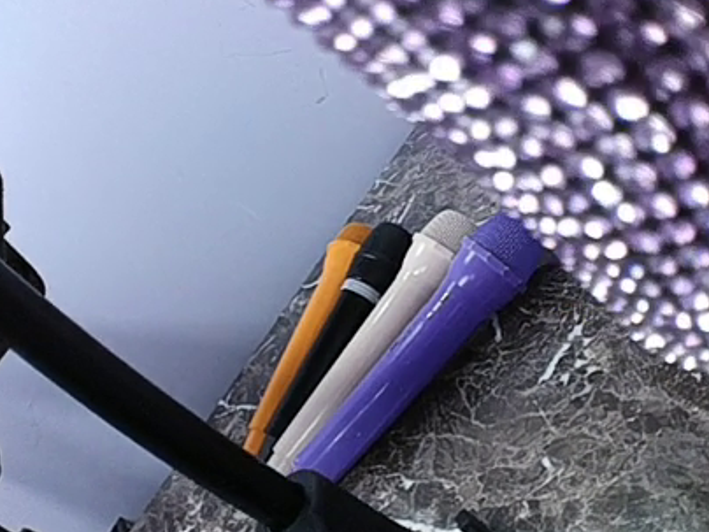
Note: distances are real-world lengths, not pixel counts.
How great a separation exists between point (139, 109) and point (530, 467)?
0.590 metres

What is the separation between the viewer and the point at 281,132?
74.4 centimetres

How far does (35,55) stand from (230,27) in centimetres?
24.7

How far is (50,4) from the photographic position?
2.003ft

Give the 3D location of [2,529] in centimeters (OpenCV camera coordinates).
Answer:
(-27.4, 20.4, 38.2)

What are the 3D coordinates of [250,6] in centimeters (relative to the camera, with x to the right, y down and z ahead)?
(-13.6, -33.8, 72.7)

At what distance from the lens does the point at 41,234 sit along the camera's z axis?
609mm

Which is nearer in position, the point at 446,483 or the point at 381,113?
the point at 446,483

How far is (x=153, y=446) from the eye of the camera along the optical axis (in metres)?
0.094

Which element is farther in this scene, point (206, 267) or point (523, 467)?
point (206, 267)

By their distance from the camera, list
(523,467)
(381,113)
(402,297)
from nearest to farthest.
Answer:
(523,467)
(402,297)
(381,113)

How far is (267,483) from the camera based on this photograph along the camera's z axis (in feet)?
0.332

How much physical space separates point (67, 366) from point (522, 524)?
228 mm

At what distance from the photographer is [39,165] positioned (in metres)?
0.608

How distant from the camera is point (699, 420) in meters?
0.214

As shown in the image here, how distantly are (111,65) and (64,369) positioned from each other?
0.661m

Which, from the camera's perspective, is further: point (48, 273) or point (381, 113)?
point (381, 113)

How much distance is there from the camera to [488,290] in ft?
1.146

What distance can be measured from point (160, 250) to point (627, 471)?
1.873 feet

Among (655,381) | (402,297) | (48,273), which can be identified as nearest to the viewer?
(655,381)

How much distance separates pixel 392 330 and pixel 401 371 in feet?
0.136

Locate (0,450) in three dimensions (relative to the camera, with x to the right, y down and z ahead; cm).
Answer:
(-40.3, 20.9, 58.2)

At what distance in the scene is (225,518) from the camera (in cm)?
45.7
